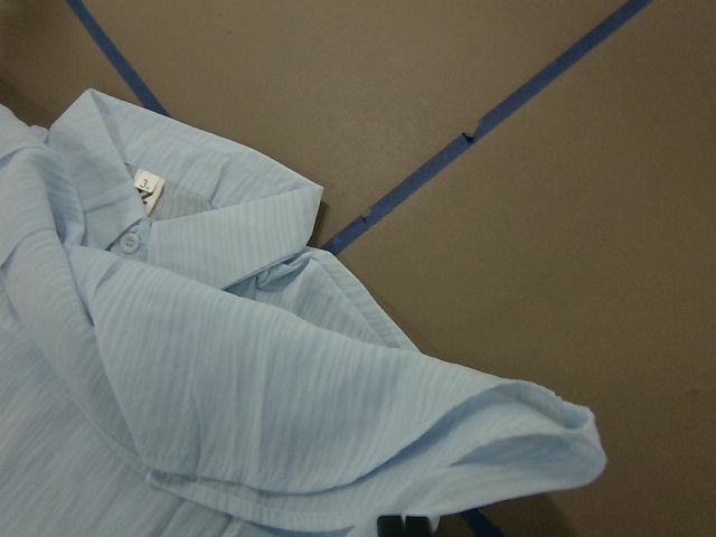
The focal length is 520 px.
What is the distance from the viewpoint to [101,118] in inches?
14.01

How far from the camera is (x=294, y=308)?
0.877ft

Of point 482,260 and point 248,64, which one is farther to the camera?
point 248,64

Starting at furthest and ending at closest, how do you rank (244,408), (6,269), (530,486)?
(6,269) > (244,408) > (530,486)

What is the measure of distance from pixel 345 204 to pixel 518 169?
0.096 metres

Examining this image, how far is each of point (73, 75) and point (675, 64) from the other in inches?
15.82

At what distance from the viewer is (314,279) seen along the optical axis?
10.66 inches

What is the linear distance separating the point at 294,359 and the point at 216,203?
0.396 feet

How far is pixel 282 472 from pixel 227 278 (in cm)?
10.6

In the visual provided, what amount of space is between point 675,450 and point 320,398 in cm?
15.1

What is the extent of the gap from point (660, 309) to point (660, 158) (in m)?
0.081

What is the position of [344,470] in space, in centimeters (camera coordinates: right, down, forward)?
(-0.7, 8.9, 22.5)

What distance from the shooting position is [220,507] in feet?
0.774

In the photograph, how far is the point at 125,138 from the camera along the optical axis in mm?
346

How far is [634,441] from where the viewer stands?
219 millimetres

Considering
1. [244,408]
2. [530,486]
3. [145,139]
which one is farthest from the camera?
[145,139]

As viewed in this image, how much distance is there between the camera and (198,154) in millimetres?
323

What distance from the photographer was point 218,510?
0.236 meters

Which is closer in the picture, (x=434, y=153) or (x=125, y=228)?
(x=434, y=153)

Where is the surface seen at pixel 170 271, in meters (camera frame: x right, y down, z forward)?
(-0.108, 0.003, 0.296)

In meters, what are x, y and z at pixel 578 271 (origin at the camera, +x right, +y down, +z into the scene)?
(0.107, 0.002, 0.251)

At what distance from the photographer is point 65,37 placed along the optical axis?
40.5 cm

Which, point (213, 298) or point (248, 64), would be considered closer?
point (213, 298)
